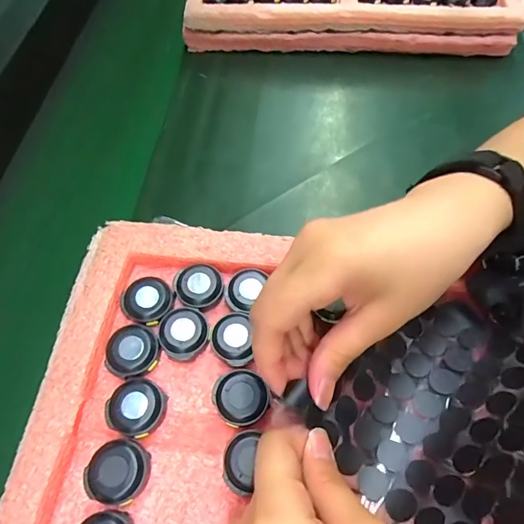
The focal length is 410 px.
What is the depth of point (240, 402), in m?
0.221
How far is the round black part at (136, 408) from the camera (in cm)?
22.3
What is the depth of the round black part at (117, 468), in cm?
20.7
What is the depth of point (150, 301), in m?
0.246
